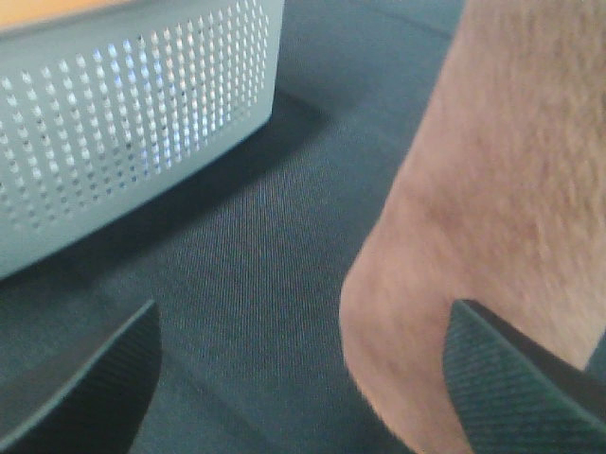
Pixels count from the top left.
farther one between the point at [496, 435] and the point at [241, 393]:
the point at [241, 393]
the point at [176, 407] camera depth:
24 centimetres
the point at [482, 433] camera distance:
10 centimetres
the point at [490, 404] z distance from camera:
10 centimetres
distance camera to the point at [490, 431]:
10 centimetres
